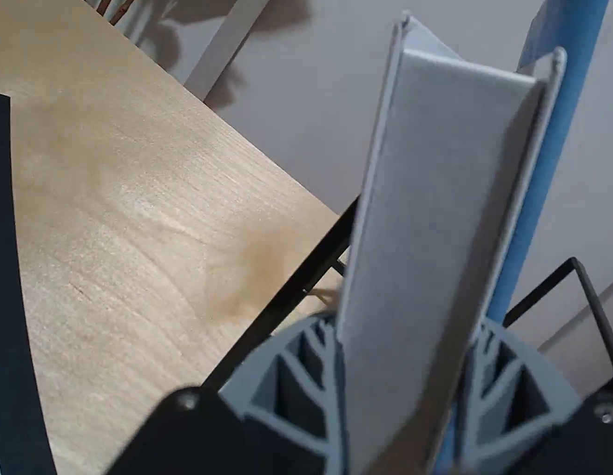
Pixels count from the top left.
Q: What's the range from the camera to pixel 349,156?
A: I'd say 1426 millimetres.
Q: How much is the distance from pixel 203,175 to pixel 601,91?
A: roughly 1061 millimetres
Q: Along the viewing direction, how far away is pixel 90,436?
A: The depth is 177 millimetres.
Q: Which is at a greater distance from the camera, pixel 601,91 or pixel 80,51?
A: Farther: pixel 601,91
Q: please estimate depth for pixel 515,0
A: 1098 millimetres or so.
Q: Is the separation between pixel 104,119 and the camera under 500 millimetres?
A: yes
